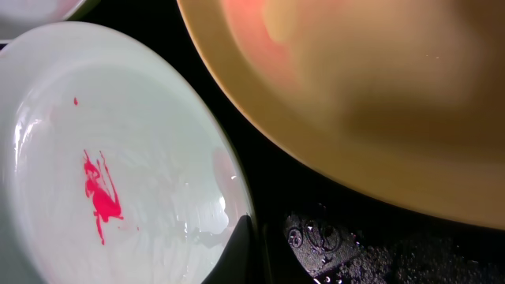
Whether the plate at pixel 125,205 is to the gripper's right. No
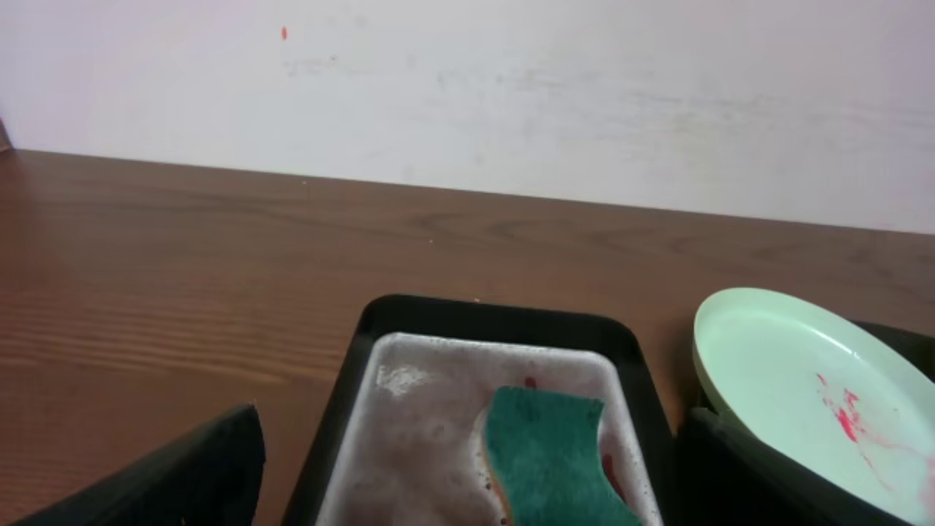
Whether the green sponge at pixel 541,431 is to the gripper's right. Yes
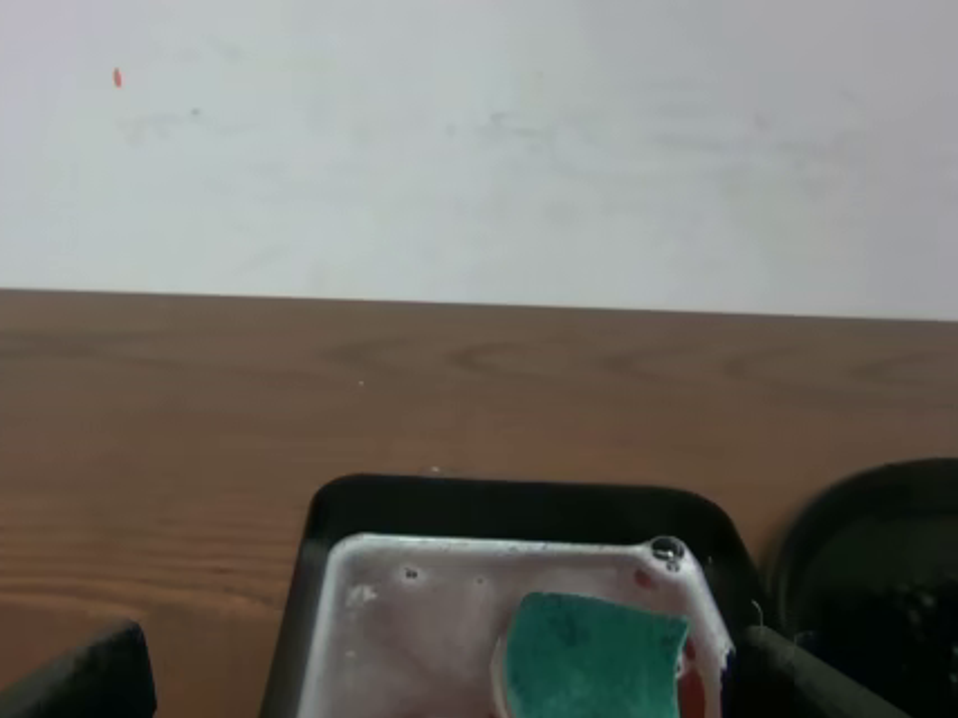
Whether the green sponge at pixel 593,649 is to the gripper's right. Yes
